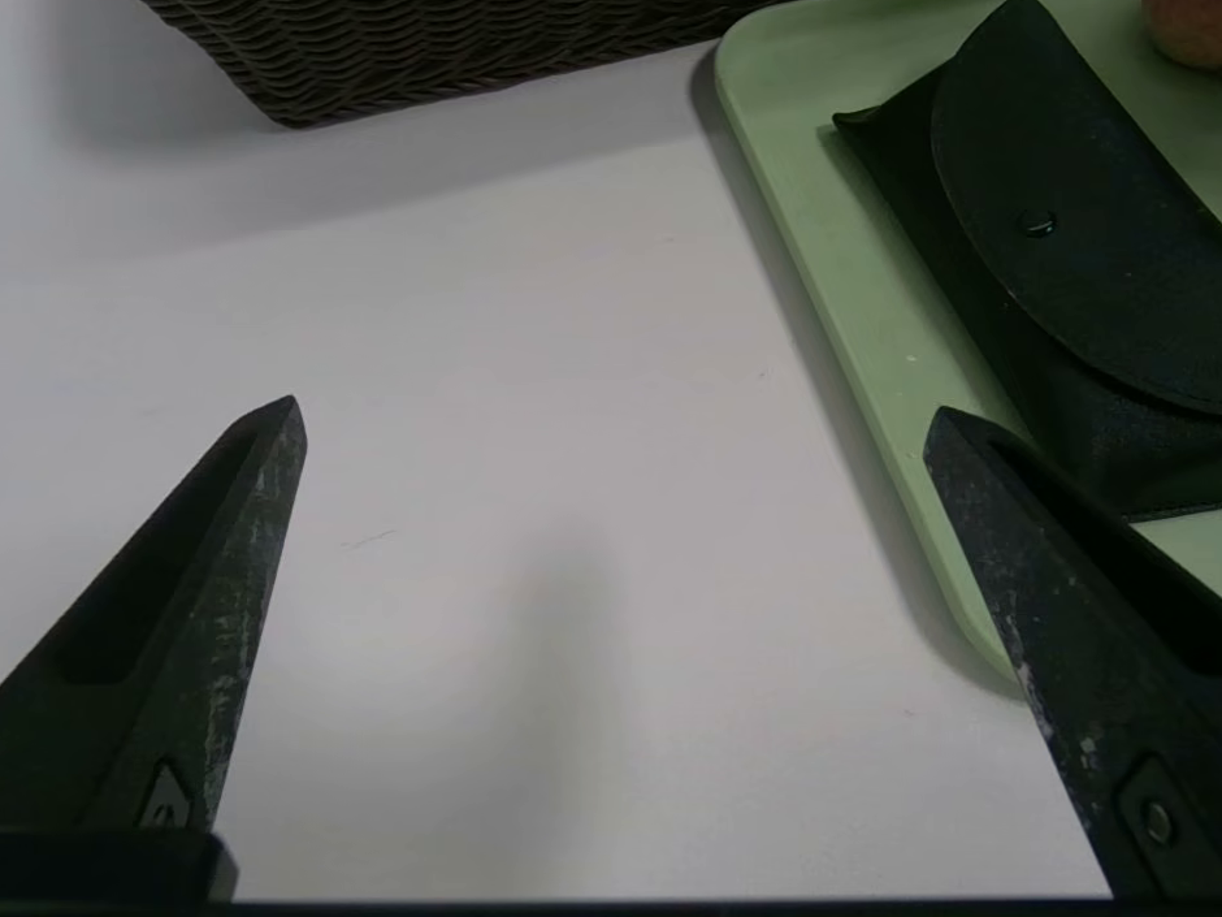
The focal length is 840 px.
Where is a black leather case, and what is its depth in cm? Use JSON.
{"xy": [1192, 398], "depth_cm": 21.0}
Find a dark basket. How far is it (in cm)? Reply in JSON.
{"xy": [337, 50], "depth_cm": 28.5}
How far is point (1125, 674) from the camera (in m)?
0.078
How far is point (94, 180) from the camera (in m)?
0.320
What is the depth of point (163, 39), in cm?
35.6
